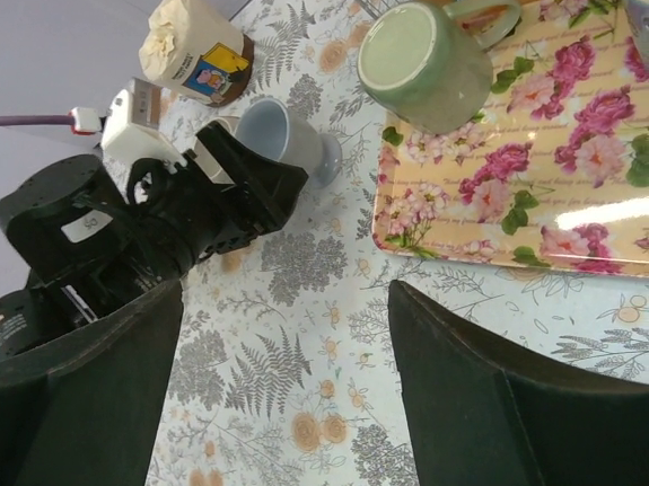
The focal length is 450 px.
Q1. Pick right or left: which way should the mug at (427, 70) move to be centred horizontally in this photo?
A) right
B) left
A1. B) left

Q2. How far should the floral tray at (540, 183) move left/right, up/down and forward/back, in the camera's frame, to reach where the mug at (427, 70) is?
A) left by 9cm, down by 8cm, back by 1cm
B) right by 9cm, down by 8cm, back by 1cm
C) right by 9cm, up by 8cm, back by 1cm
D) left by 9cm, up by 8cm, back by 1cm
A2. D) left by 9cm, up by 8cm, back by 1cm

